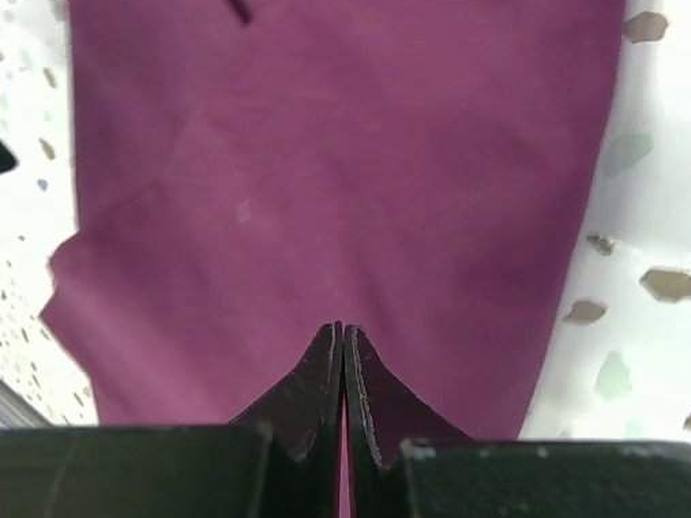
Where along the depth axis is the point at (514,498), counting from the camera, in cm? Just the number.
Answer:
3.1
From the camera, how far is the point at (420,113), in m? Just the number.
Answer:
0.177
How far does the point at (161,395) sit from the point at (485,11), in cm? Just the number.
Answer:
20.7
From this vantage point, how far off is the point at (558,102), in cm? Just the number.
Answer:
15.1
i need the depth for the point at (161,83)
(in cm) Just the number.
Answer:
24.7
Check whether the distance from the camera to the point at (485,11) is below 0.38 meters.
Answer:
Yep
